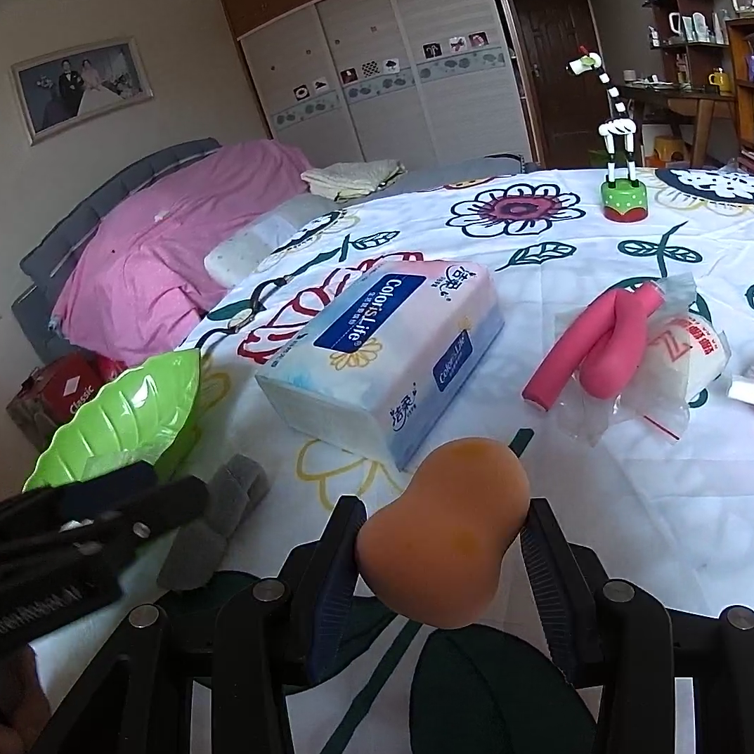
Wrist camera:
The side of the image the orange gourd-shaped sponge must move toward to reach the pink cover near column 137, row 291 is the left.
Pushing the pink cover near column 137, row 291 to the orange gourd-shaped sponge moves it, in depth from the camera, closer
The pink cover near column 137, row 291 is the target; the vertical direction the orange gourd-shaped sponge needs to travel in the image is up.
